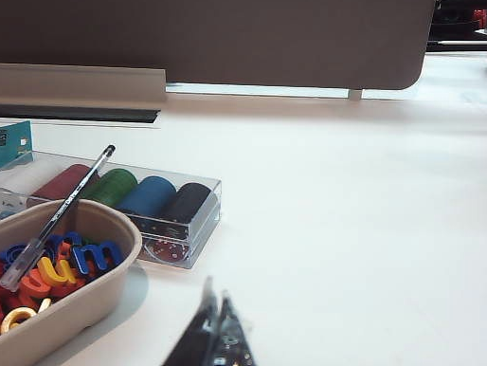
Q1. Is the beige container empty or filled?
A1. Filled

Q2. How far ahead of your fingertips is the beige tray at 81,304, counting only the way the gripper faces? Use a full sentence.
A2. Along the gripper's pointing direction, the beige tray at 81,304 lies ahead of the fingertips by 109mm.

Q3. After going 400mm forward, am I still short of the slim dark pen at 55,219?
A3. nope

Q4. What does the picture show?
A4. A white tabletop holds a beige container of colourful plastic letters with a pen resting on it, next to a clear box of coloured thread spools, with dark gripper tips at the bottom edge.

